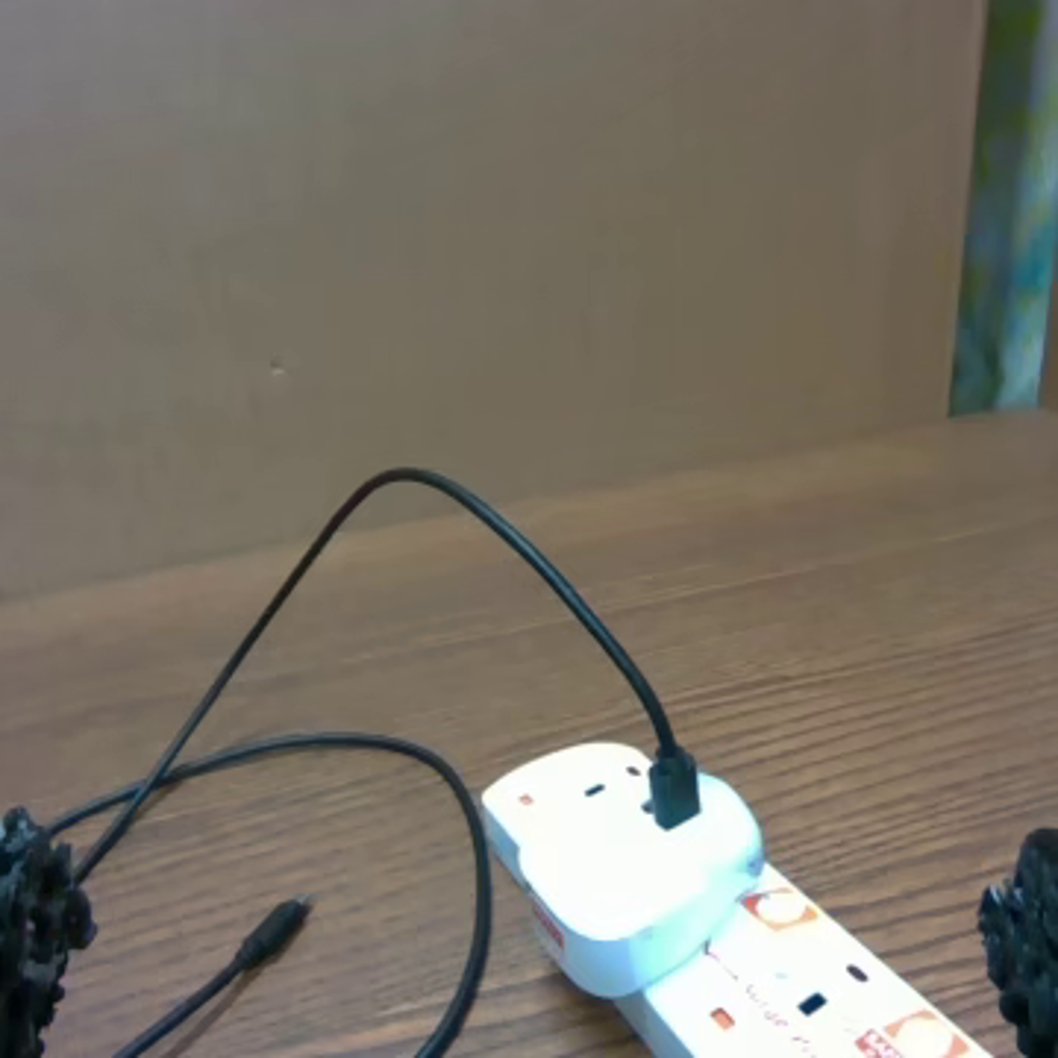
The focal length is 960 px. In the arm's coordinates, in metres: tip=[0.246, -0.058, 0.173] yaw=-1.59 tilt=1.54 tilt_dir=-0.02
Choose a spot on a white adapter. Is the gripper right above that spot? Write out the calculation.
White adapter: pixel (633, 886)
Where the gripper would land: below the image
Offset right in the image ≈ 0.010 m
Offset up in the image ≈ 0.123 m
Image right, in the arm's axes = (cos(yaw), sin(yaw)) = (cos(-1.59), sin(-1.59)) = (-0.019, -1.000)
Image up, in the arm's axes = (-sin(yaw), cos(yaw)) = (1.000, -0.019)
Move = offset right × image right + offset up × image up = 0.010 × (-0.019, -1.000) + 0.123 × (1.000, -0.019) = (0.123, -0.012) m
Target = tip + move = (0.246, -0.058) + (0.123, -0.012) = (0.369, -0.070) m
Distance to move = √(0.123² + (-0.012)²) = 0.124 m
Lined up (within 0.02 m)? 0.124 ≥ 0.02, so no
